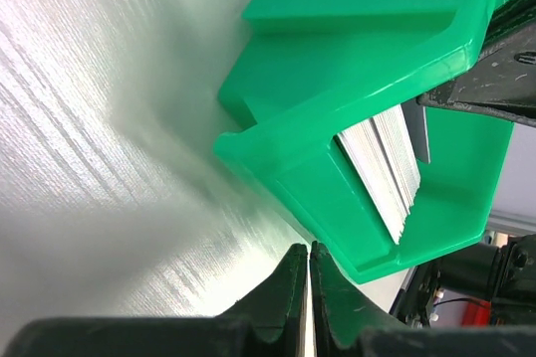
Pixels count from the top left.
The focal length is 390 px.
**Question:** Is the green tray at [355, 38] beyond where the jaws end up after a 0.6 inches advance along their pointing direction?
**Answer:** Yes

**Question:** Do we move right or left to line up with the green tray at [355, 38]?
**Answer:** right

